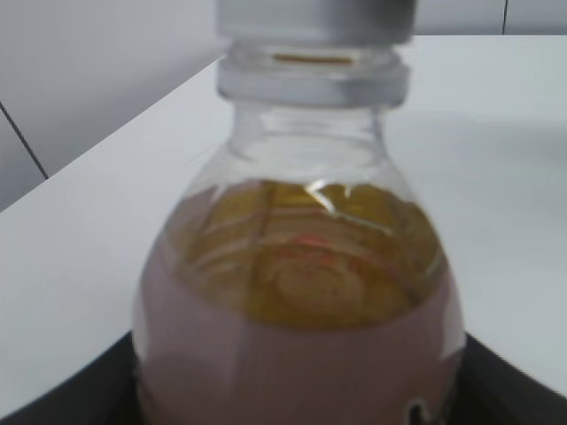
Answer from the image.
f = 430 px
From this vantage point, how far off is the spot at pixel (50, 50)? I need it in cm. The spot at pixel (50, 50) sits about 50.6 centimeters away.
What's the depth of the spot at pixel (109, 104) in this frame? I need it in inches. Depth: 23.1 inches.
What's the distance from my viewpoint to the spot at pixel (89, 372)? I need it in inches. It's roughly 4.6 inches from the lens.
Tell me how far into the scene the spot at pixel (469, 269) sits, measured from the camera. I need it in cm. Roughly 26.5 centimeters from the viewpoint.
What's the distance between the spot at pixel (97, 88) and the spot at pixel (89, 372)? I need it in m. I'd say 0.522 meters.
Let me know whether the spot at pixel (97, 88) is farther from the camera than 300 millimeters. Yep
